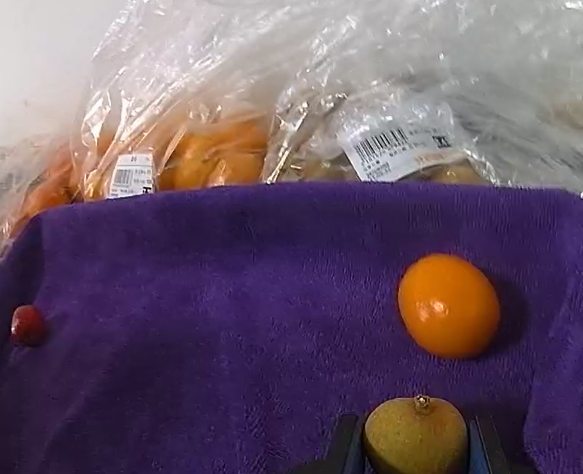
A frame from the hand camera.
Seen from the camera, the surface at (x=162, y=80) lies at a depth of 29.8 cm.
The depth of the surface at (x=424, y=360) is 14.1 cm.
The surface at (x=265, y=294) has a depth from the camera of 19.1 cm.
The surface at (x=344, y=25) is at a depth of 24.3 cm.
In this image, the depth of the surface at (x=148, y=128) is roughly 30.0 cm.
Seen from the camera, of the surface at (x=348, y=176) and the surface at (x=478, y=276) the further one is the surface at (x=348, y=176).
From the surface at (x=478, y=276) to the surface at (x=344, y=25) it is 18.2 cm.
